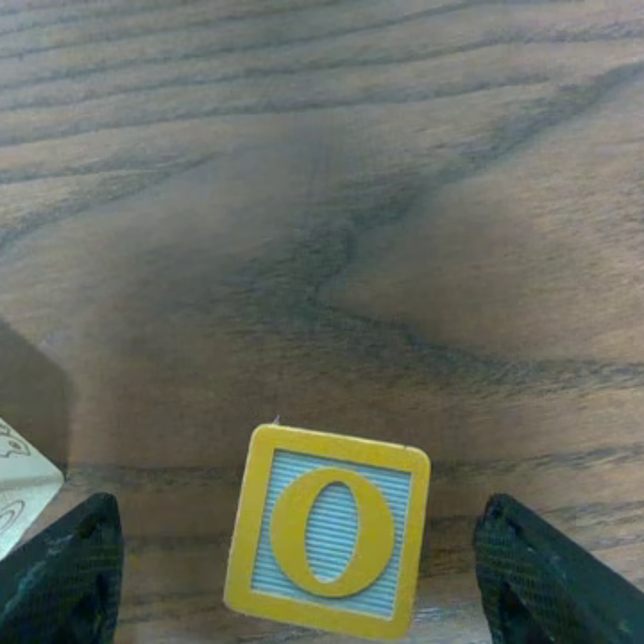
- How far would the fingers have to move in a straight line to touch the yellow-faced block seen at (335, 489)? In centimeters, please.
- ~1.0 cm
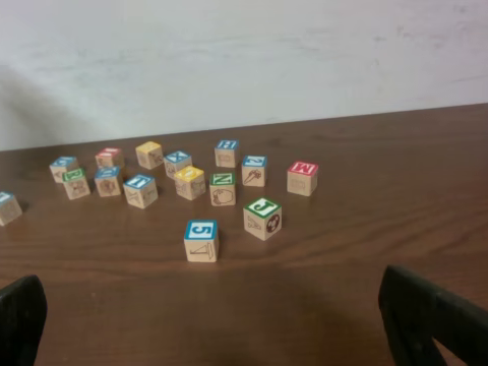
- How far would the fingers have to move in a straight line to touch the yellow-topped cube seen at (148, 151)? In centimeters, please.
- ~41.9 cm
